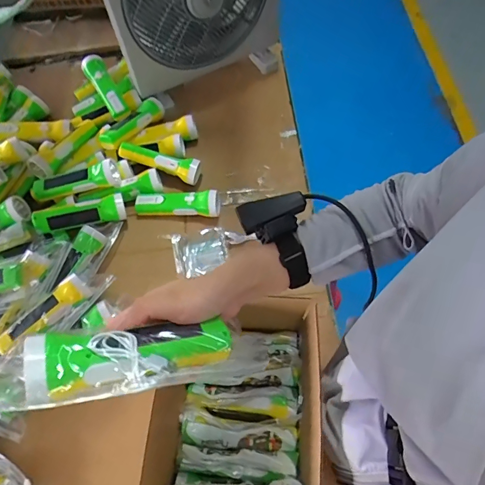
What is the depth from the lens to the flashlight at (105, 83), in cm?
91.5
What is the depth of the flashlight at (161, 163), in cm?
83.2
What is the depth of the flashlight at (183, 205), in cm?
81.2
